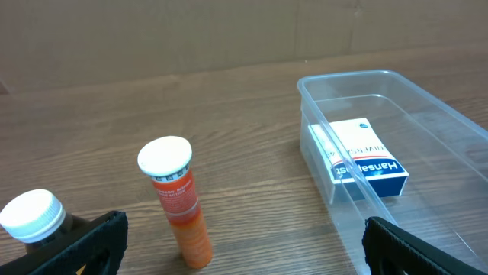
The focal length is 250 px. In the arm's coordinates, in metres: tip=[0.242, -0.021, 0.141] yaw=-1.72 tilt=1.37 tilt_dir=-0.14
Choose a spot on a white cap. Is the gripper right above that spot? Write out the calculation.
White cap: at (33, 215)
Going straight down, the gripper lands: below the picture
Offset right in the picture: about -0.137 m
Offset up in the picture: about 0.039 m
Picture right, in the arm's axes = (cos(yaw), sin(yaw)) = (cos(-1.72), sin(-1.72)) = (-0.149, -0.989)
Picture up, in the arm's axes = (-sin(yaw), cos(yaw)) = (0.989, -0.149)
Move = offset right * picture right + offset up * picture up = -0.137 * (-0.149, -0.989) + 0.039 * (0.989, -0.149) = (0.059, 0.130) m
New position = tip + move = (0.242, -0.021) + (0.059, 0.130) = (0.301, 0.109) m
Length of the move = sqrt(0.059^2 + 0.130^2) = 0.143 m
Lined up (within 0.02 m)? 0.143 >= 0.02, so no
